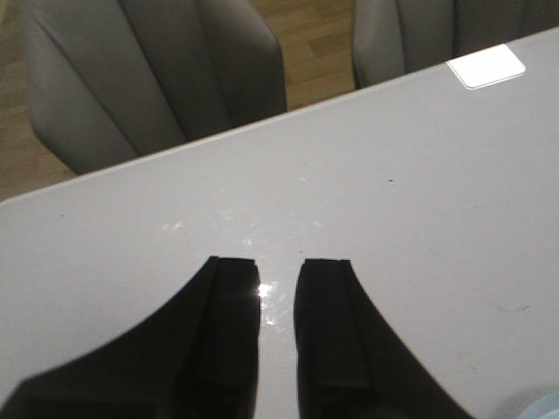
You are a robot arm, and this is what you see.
<question>distance from camera to point column 245, row 14? Round it. Tell me briefly.</question>
<answer>Roughly 79 centimetres.</answer>
<question>When you look at this picture and think about how far things are from the camera, which would you say is nearer, point column 537, row 195 or point column 35, row 246? Answer in a sentence.</question>
<answer>Point column 537, row 195 is nearer.</answer>
<question>Point column 523, row 135 is further than point column 290, row 363 by how much? Round it. Answer in a sentence.</question>
<answer>Depth difference is 12 centimetres.</answer>
<question>Where along the depth axis is point column 68, row 110, counting from the camera? Round it. Tell me briefly.</question>
<answer>Maybe 78 centimetres.</answer>
